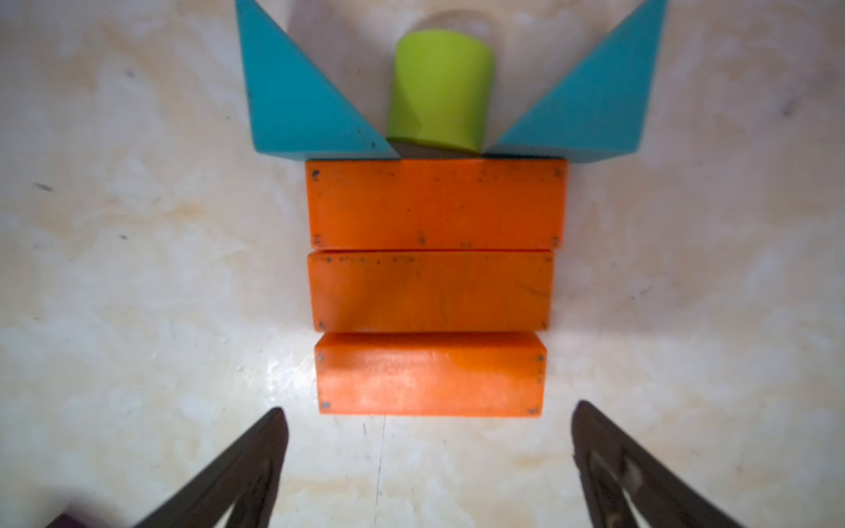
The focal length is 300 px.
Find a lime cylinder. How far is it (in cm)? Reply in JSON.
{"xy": [442, 89], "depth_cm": 9.4}
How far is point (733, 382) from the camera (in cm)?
12.9
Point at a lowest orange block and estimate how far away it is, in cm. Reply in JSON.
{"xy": [430, 373], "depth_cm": 11.1}
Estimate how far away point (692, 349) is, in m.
0.13
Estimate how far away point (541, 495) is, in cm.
14.1
